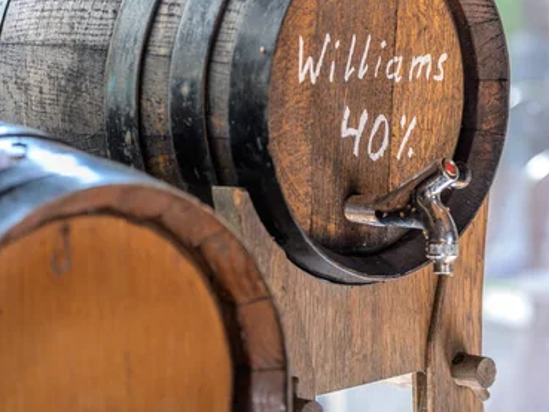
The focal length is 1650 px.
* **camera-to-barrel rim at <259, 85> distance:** 1.04 m
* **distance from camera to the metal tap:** 1.12 m
